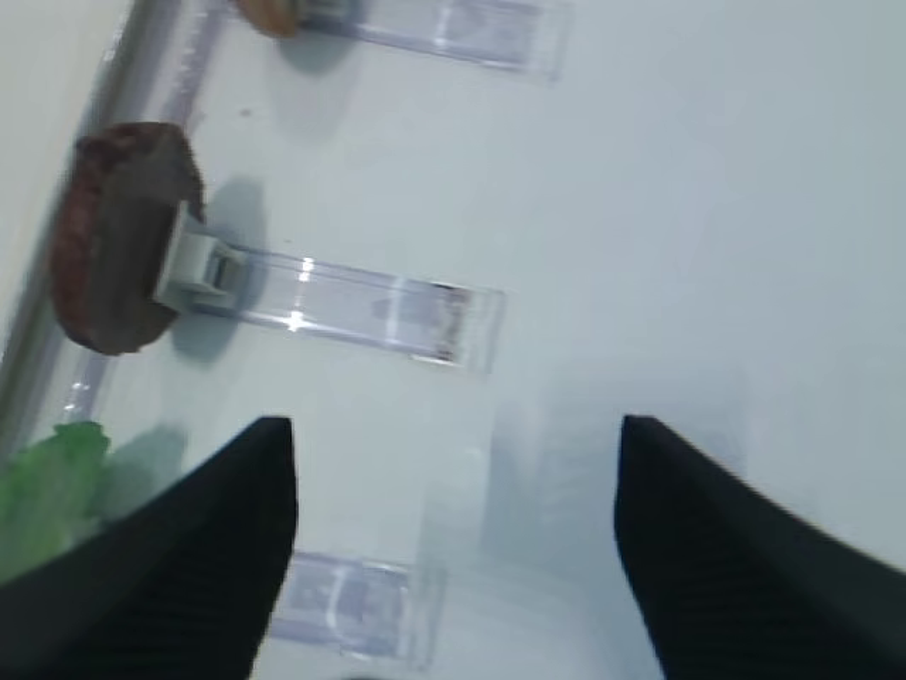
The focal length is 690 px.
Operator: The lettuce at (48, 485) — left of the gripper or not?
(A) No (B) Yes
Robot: B
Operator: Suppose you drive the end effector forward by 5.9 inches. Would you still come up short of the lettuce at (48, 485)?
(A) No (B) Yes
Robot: A
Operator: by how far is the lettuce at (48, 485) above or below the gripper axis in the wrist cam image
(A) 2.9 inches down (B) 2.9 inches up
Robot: A
